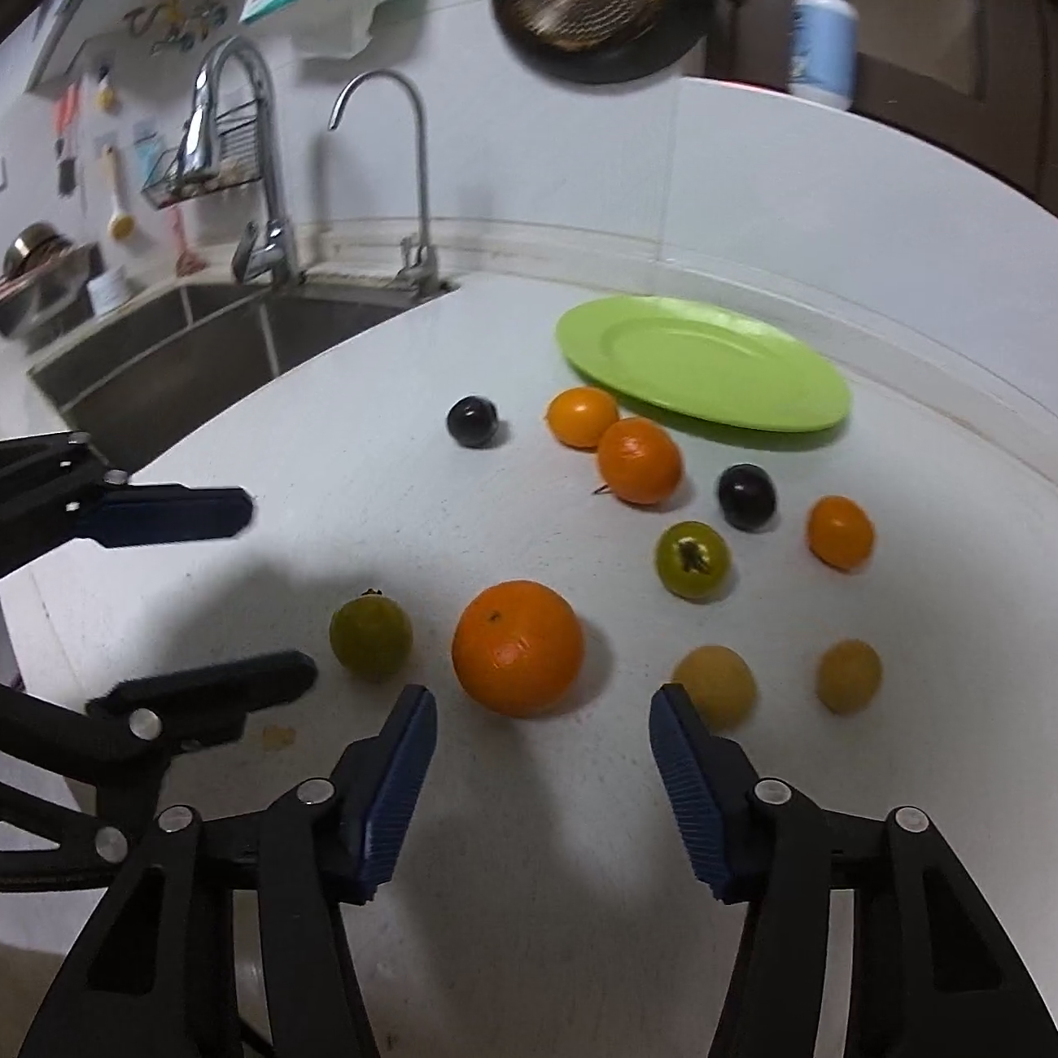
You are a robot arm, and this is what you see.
**Looking at the big orange near [519, 644] and the green tomato-looking fruit near [370, 633], which would measure shorter in length if you took a ruler to it?**
green tomato-looking fruit

**To end up at the green plate near [691, 358], should the green tomato-looking fruit near [370, 633] be nudged left or right?**
right

**With the camera as the reference point, is the green plate near [691, 358] farther or closer than the big orange near [519, 644]?**
farther

**With respect to the image's vertical axis, is the green tomato-looking fruit near [370, 633] displaced down or up from the green plate near [691, 358]?**
down

